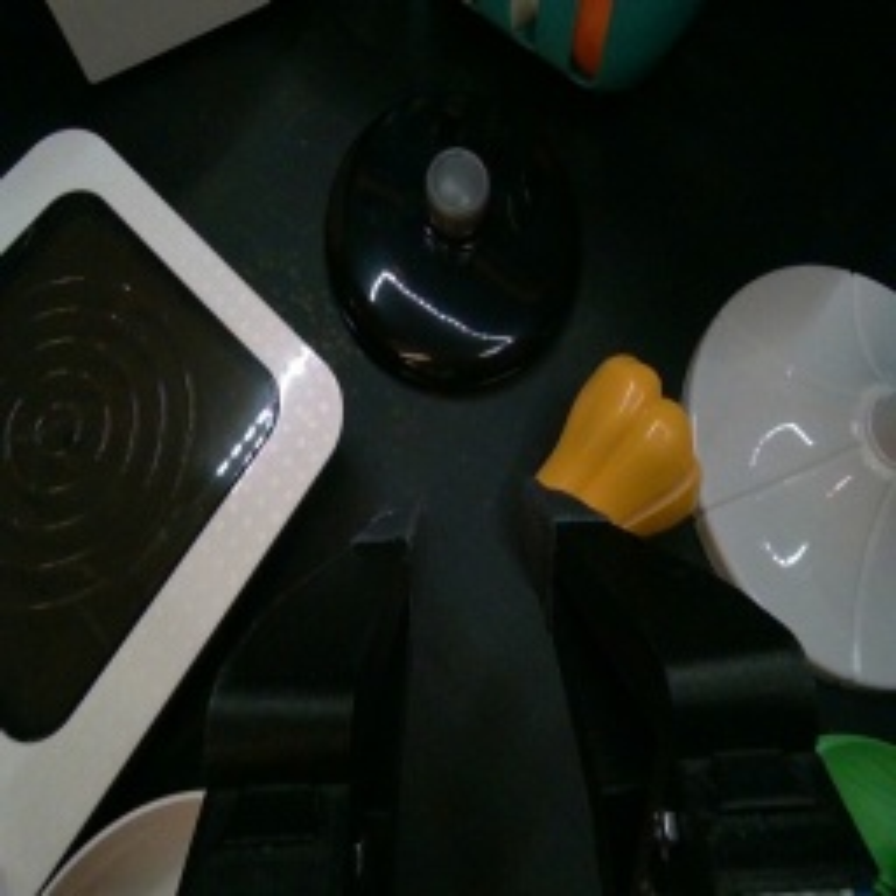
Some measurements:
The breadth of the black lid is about 10.6 cm.
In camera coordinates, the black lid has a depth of 22.5 cm.
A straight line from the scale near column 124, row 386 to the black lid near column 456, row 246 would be 12.9 cm long.
